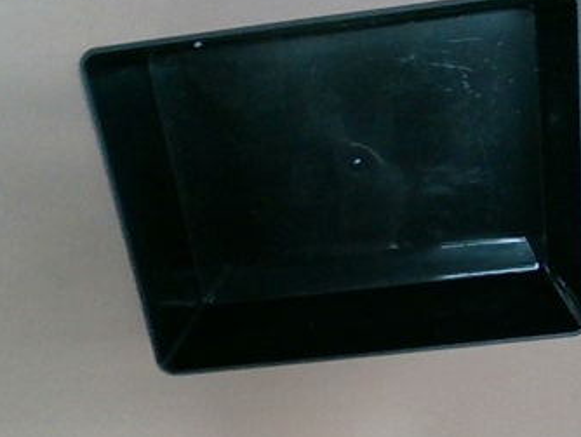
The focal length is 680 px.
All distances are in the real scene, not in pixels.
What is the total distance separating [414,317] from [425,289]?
0.151 feet

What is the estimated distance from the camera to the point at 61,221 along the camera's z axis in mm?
606

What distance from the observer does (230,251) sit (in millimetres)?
591

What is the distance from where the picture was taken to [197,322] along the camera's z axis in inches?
22.61

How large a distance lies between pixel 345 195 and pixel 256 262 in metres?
0.10

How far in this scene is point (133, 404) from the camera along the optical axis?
65.7 centimetres

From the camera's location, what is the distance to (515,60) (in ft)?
1.64

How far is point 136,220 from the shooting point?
0.50 meters

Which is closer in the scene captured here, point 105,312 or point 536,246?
point 536,246

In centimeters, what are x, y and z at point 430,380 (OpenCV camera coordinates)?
(12.8, 14.8, 60.2)

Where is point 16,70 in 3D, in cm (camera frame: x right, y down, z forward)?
(-21.6, -11.8, 56.7)

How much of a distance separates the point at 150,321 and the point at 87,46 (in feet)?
0.73

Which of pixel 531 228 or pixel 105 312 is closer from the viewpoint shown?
pixel 531 228

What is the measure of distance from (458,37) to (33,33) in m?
0.33

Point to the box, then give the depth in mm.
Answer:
(338, 199), 561 mm

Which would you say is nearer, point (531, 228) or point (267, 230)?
point (531, 228)

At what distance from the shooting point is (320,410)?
2.064 ft

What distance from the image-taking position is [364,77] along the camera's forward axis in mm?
523
